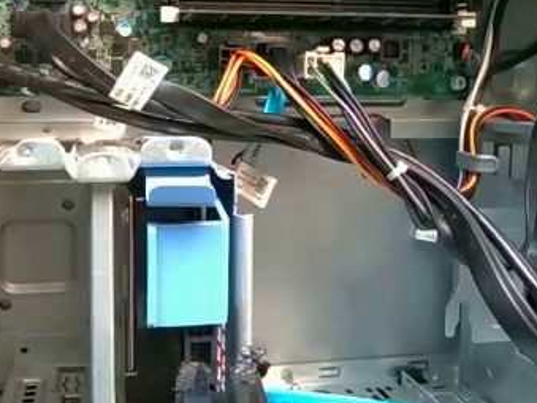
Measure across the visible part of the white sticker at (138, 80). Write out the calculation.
Actual size ≈ 2.0 cm
Edge pixels: (125, 106), (151, 58)
Apparent size = √((151 - 125)² + (106 - 58)²) = 55 px
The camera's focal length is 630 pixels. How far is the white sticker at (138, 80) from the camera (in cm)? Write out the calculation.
Depth = focal length · actual size / apparent size = 630 · 2.0 / 55 = 22.9 cm
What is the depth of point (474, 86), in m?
0.306
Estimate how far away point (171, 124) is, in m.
0.233
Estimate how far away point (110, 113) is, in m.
0.232
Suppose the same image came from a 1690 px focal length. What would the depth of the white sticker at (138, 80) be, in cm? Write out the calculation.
Depth = focal length · actual size / apparent size = 1690 · 2.0 / 55 = 61.5 cm
